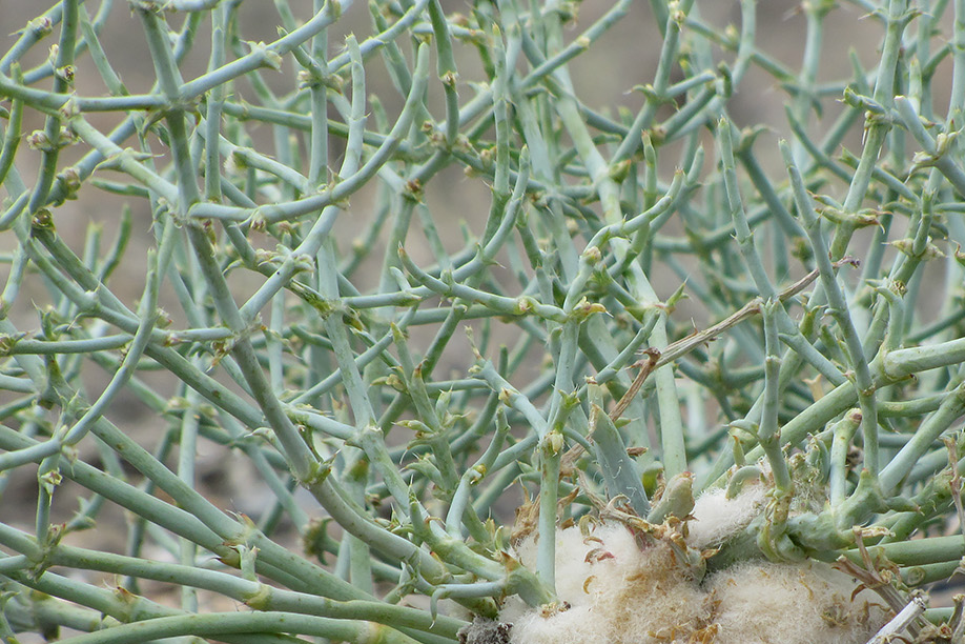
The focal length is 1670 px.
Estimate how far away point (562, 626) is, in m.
0.199
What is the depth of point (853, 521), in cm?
19.3
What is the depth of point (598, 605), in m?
0.201
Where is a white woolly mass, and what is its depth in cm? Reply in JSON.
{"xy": [679, 612], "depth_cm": 20.2}
